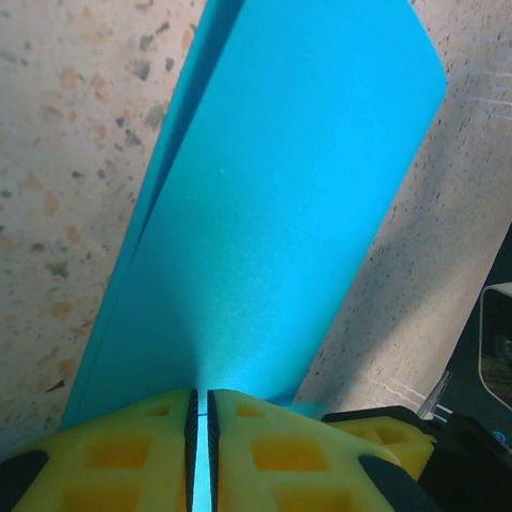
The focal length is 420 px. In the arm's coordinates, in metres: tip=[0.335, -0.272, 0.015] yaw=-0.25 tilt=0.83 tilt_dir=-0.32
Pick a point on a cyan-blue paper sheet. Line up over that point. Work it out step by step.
Cyan-blue paper sheet: at (305, 104)
Where the gripper would land: (190, 398)
Error right in the picture ~ 0.034 m
Error up in the picture ~ 0.060 m
Picture right, in the arm's axes = (cos(yaw), sin(yaw)) = (cos(-0.25), sin(-0.25)) = (0.969, -0.247)
Picture up, in the arm's axes = (-sin(yaw), cos(yaw)) = (0.247, 0.969)
Move = error right * picture right + error up * picture up = 0.034 * (0.969, -0.247) + 0.060 * (0.247, 0.969) = (0.048, 0.050) m
New position = tip + move = (0.335, -0.272) + (0.048, 0.050) = (0.383, -0.222) m
Distance to move = sqrt(0.048**2 + 0.050**2) = 0.069 m
Lined up to begin with (within 0.02 m)? 0.069 >= 0.02, so no
